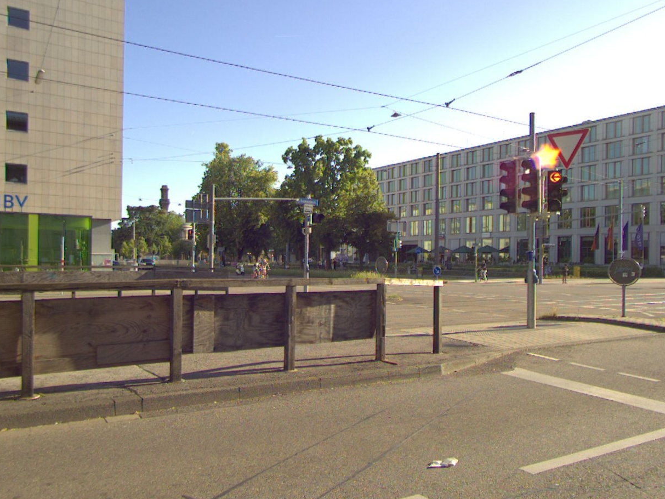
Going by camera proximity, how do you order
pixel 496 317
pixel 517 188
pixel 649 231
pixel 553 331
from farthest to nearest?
pixel 649 231 > pixel 496 317 > pixel 517 188 > pixel 553 331

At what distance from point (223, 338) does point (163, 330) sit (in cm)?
72

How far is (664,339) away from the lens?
10306 mm

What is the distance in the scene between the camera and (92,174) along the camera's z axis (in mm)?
36922

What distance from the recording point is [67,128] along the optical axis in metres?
36.0

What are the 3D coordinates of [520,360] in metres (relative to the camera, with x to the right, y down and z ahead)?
(2.70, 1.55, 8.07)

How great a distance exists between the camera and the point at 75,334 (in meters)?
5.10

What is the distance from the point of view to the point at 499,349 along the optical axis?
8.74 meters

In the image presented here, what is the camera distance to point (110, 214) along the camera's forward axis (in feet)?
123

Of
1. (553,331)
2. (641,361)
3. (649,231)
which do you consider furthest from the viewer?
(649,231)

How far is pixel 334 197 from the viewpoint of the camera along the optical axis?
203ft

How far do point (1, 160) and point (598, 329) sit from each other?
35699mm

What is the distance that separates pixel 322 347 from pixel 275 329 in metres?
1.82

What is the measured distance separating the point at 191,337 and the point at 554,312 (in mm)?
11039

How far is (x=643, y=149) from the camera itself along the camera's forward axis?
81528 millimetres

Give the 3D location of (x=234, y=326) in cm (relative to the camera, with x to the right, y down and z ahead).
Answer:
(-113, 85, 610)

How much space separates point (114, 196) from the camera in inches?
1487

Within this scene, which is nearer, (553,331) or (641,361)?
(641,361)

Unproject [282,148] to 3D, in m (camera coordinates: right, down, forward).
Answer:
(-6.30, -11.95, 66.34)

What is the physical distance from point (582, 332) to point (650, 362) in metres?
2.60

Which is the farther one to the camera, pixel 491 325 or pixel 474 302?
pixel 474 302

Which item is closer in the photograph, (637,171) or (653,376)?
(653,376)

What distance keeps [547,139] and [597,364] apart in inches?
208
